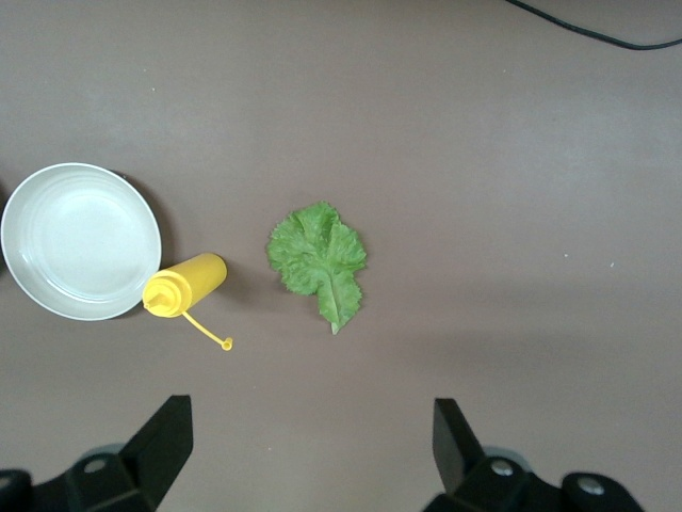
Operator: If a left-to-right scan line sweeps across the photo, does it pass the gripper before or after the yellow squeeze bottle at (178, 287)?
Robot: after
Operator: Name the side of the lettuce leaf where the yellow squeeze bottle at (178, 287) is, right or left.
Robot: left
